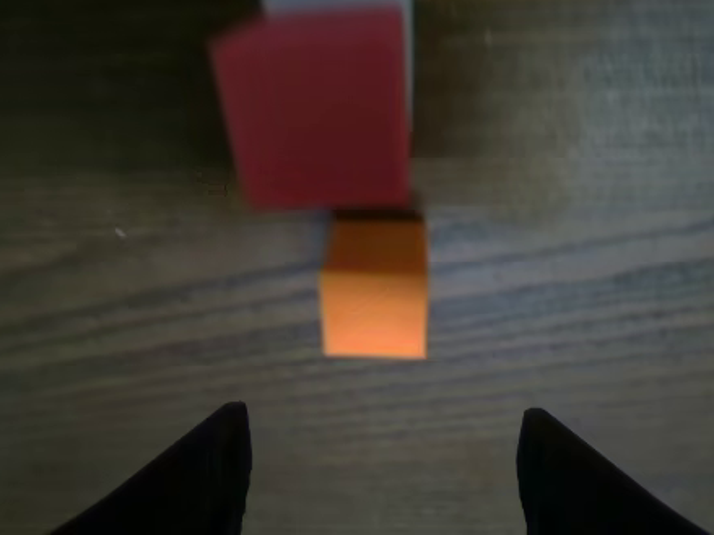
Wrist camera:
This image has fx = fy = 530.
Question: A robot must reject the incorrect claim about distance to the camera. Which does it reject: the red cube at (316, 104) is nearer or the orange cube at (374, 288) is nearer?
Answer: The orange cube is nearer.

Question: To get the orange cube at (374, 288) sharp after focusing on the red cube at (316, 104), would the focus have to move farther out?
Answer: Yes.

